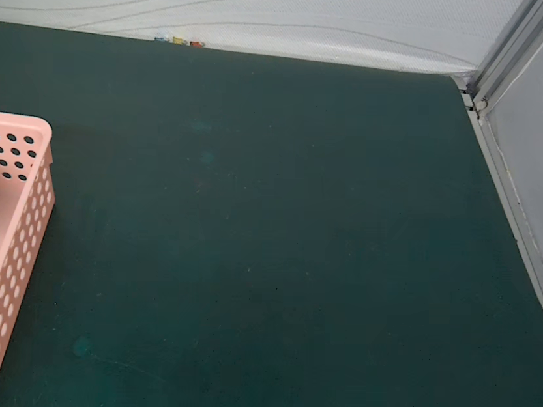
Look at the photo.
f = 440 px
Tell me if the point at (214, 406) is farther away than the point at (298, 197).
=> no
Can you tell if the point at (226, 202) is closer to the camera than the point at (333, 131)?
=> yes
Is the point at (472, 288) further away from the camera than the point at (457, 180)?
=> no
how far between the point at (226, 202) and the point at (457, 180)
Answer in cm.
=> 25.5 centimeters
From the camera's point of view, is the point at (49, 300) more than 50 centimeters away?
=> no
